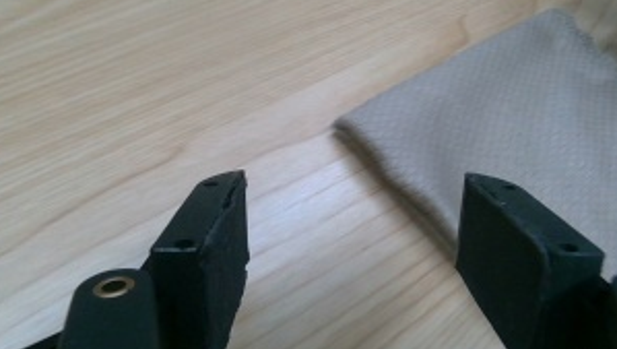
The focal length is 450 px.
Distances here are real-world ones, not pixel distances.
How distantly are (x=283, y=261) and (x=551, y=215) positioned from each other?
2.79 inches

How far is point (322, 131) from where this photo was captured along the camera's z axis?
153mm

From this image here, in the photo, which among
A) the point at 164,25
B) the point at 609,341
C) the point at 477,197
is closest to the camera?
the point at 609,341

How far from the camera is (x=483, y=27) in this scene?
195mm

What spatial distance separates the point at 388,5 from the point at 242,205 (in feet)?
0.454

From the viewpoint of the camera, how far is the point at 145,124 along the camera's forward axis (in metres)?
0.145

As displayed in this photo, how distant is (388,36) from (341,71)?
3.1 centimetres

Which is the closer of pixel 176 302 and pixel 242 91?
pixel 176 302

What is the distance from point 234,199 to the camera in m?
0.088

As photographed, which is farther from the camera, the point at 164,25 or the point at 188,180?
the point at 164,25

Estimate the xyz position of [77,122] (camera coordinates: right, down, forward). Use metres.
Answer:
(-0.074, -0.016, 0.143)

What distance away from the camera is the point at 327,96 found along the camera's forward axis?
162 millimetres

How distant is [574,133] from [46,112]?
185 millimetres

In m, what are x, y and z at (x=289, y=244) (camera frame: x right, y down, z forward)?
(-0.005, 0.020, 0.129)

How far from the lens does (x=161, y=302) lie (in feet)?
0.230

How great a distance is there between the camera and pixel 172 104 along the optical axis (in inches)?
5.95

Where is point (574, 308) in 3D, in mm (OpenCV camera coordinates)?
(41, 21, 68)

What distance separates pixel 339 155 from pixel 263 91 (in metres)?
0.037

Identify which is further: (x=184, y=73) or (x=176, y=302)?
(x=184, y=73)

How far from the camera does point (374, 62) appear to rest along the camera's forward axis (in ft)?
0.572

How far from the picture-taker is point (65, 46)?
0.160 metres

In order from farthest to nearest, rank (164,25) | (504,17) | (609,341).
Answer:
1. (504,17)
2. (164,25)
3. (609,341)

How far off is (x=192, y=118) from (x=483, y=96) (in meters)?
0.109
